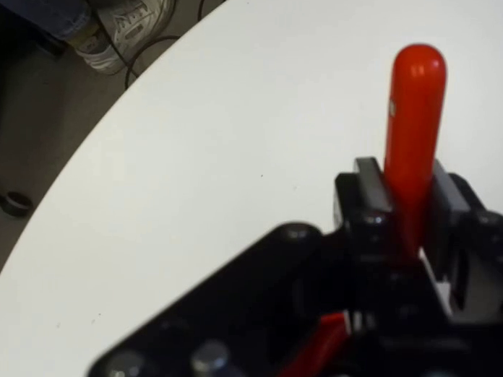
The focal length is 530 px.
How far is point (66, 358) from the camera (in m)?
0.36
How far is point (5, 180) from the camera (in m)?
1.35
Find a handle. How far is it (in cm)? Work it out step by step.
Pixel: (418, 105)
Endpoints: (386, 146), (435, 151)
Span in pixels = sqrt((435 - 386)^2 + (151 - 146)^2) = 49 px
True span: about 1.3 cm
Depth = focal length * true span / span in pixels = 530 * 1.3 / 49 = 14.1 cm
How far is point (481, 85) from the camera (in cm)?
30.6
